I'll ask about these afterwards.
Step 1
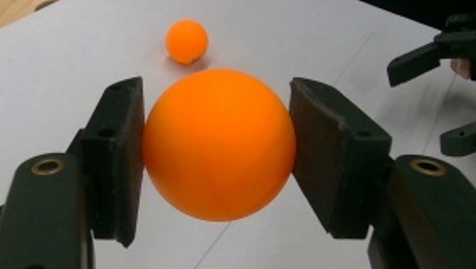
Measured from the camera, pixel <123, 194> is 0.08 metres away.
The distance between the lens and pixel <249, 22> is 0.42 metres.
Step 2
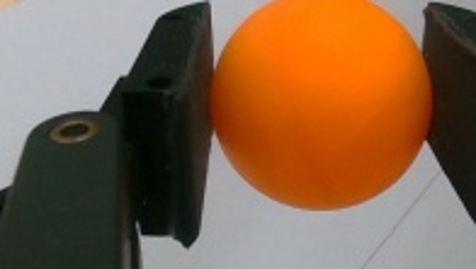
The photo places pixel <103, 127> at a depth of 0.08 metres.
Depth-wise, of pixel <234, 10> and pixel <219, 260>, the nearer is pixel <219, 260>.
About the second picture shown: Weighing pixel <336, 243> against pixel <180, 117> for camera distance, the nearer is pixel <180, 117>.
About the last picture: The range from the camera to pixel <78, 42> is 0.36 metres.
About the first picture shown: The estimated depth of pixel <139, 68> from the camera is 0.34 metres.
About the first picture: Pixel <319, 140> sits 0.10 metres from the camera.
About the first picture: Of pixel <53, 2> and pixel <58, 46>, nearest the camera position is pixel <58, 46>.
